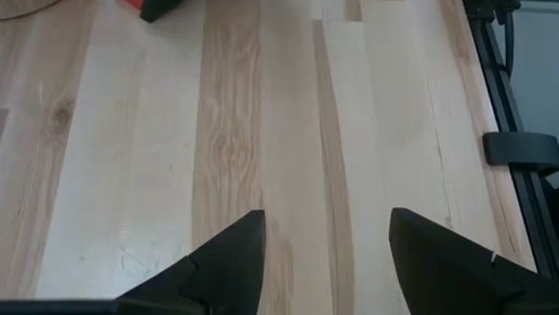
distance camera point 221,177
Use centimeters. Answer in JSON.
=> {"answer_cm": 26.1}
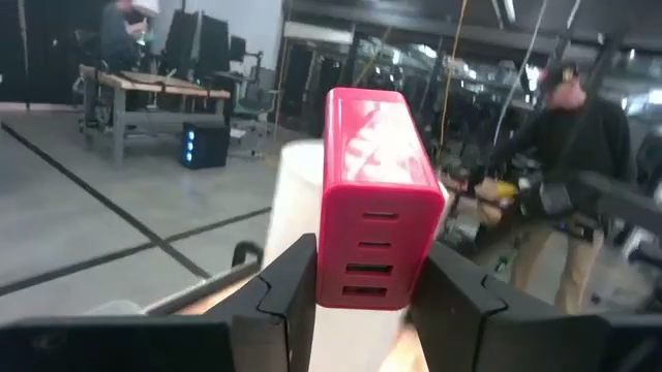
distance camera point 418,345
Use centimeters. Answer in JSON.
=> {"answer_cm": 72.4}
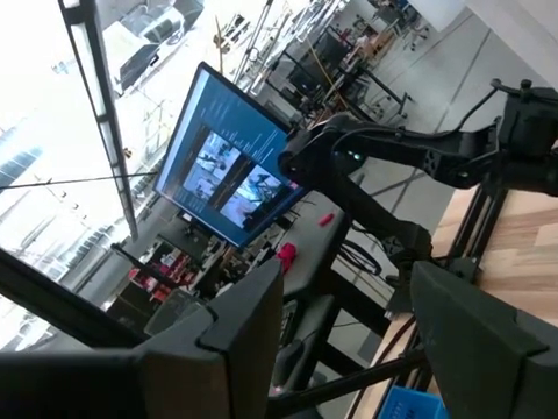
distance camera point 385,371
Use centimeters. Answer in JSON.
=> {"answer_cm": 58.7}
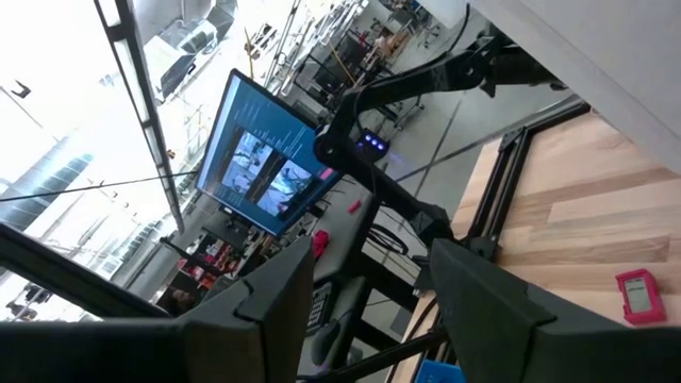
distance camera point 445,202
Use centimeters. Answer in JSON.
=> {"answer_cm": 277.1}
